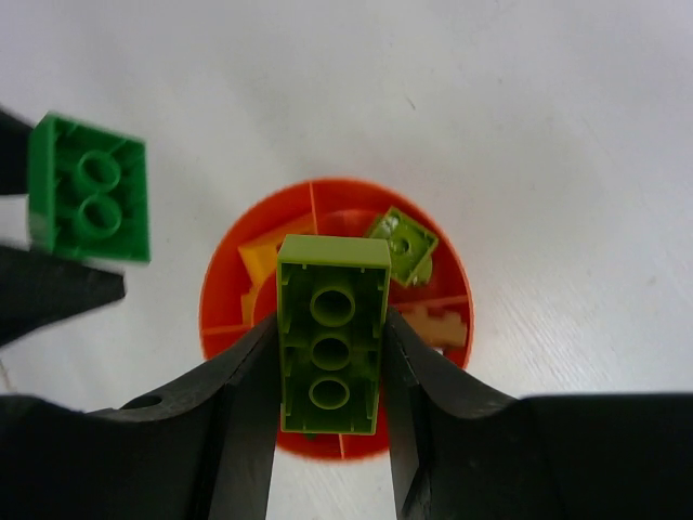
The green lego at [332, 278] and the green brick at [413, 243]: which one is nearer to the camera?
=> the green lego
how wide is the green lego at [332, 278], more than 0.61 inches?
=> yes
